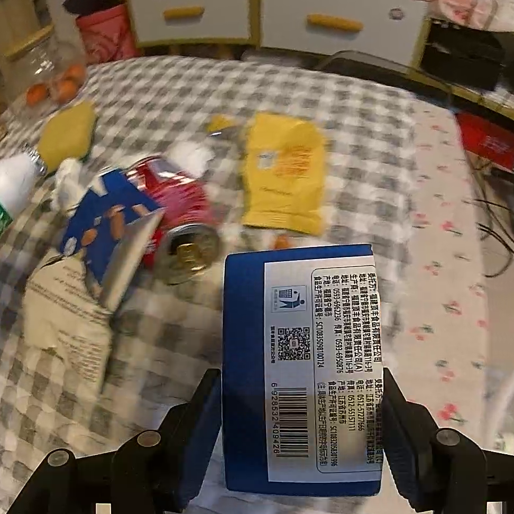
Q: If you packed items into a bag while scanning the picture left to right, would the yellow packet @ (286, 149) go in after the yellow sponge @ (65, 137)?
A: Yes.
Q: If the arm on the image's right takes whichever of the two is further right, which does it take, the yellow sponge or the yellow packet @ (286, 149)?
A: The yellow packet.
